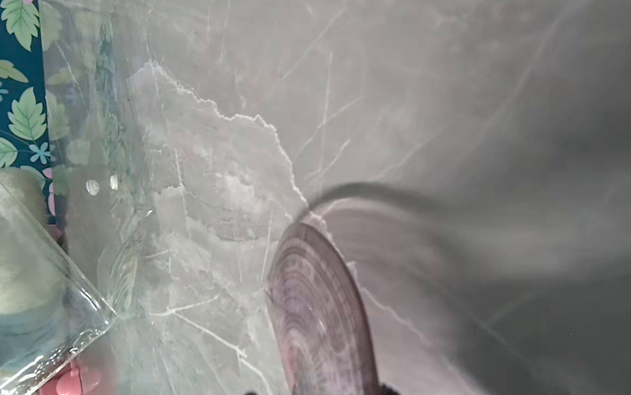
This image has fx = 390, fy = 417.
Question: Which is closer to where the photo was taken from, the spot at (182, 8) or the spot at (136, 226)?
Answer: The spot at (182, 8).

Question: Estimate the distance that separates the spot at (182, 8) and the spot at (276, 43).
Answer: 0.095 m.

Question: Of the spot at (253, 380) and the spot at (303, 26), which has the smaller depth?
Answer: The spot at (303, 26).

Question: What's the depth to the spot at (276, 43)?
Answer: 0.153 m.

Question: From where this photo was taken, how far away is the spot at (529, 392)?
Answer: 0.091 m.

Question: distance from camera to the spot at (155, 122)?
Answer: 0.254 m.

Question: Could you work out the distance between the spot at (529, 392) and the spot at (155, 122)?
Answer: 0.242 m.

